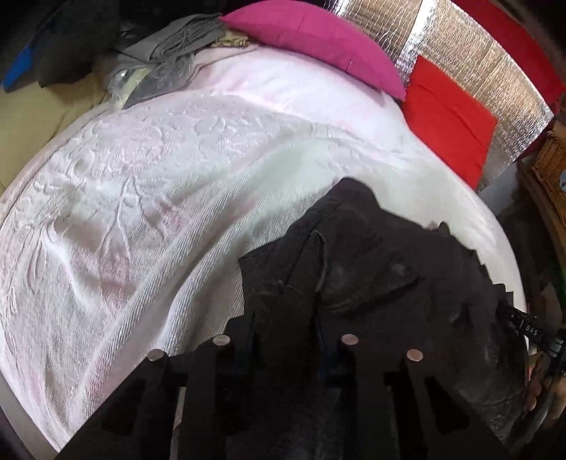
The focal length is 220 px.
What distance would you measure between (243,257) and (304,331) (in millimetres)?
70

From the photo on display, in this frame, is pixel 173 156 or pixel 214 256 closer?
pixel 214 256

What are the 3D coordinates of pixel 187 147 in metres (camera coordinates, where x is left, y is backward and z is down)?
(0.106, -0.211, -0.107)

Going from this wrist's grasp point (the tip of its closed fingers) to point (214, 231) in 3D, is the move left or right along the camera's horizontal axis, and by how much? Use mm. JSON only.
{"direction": "left", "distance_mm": 49}

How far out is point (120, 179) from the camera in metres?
0.17

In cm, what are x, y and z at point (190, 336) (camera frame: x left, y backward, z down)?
(5.3, -11.1, 5.5)

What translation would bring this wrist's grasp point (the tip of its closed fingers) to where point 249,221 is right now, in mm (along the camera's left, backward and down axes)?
(25, -38, -51)

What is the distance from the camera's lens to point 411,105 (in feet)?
1.54

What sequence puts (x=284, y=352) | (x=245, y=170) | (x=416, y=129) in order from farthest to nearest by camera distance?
1. (x=416, y=129)
2. (x=245, y=170)
3. (x=284, y=352)

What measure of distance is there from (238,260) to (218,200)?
2.09 inches

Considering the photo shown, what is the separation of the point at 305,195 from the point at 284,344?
0.14m

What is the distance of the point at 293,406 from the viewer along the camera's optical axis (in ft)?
0.25

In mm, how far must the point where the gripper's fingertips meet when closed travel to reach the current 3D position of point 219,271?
45

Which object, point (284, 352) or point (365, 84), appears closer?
point (284, 352)

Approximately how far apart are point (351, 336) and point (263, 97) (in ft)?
1.31

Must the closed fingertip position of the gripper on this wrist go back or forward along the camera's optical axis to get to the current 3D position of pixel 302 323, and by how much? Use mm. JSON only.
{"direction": "back", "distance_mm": 25}

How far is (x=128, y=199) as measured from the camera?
0.16m

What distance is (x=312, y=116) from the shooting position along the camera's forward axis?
0.33 meters

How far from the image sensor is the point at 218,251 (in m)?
0.15

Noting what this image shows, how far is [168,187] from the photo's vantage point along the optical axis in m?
0.17

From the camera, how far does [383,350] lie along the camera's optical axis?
6.6 centimetres

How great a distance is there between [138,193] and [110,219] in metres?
0.04

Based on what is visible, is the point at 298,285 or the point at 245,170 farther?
the point at 245,170

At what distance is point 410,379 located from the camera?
0.05m

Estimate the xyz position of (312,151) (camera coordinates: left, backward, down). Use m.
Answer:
(-0.038, -0.247, -0.111)

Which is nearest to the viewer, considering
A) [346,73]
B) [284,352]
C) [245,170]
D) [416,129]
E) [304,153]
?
[284,352]

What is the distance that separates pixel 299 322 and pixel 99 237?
0.17m
